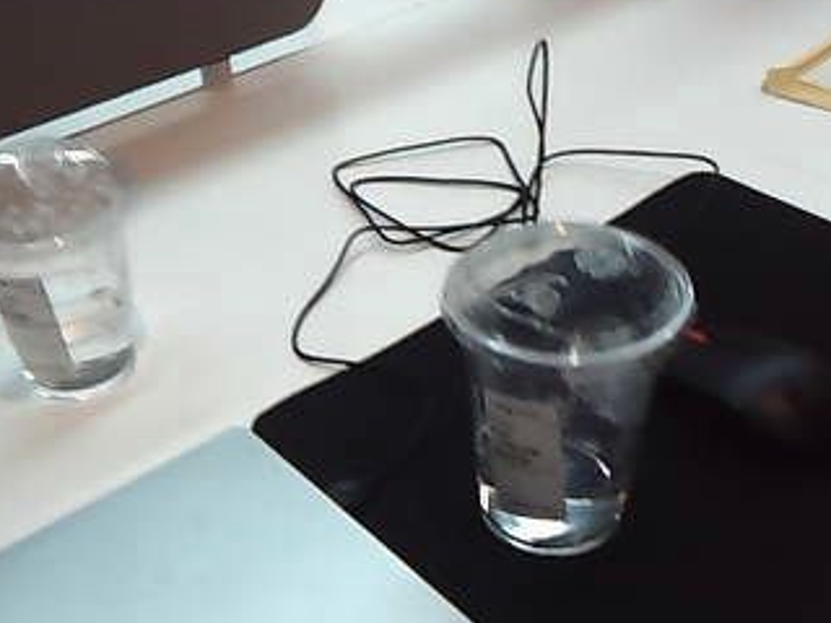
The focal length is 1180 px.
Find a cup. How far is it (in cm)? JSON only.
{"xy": [567, 315], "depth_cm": 44.6}
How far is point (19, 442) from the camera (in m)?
0.598
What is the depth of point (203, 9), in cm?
84.5
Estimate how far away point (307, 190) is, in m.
0.772
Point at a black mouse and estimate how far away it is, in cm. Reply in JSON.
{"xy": [775, 385], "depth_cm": 54.9}
